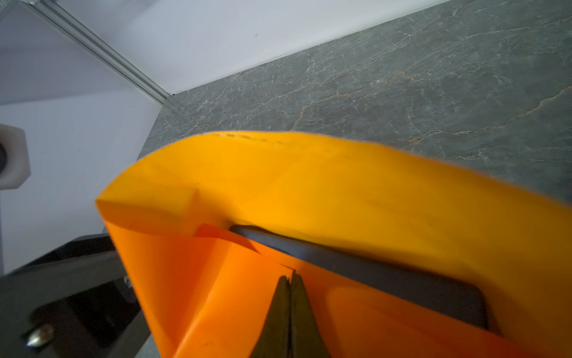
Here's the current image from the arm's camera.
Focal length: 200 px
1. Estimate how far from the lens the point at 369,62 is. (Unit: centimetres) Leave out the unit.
30.1
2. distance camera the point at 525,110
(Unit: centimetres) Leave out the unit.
19.0
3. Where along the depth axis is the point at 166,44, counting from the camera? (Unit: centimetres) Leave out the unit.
47.7
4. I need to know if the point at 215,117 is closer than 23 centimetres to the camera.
Nope.
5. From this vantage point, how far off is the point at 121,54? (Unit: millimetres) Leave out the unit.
531
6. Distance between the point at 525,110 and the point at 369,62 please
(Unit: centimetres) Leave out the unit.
18.2
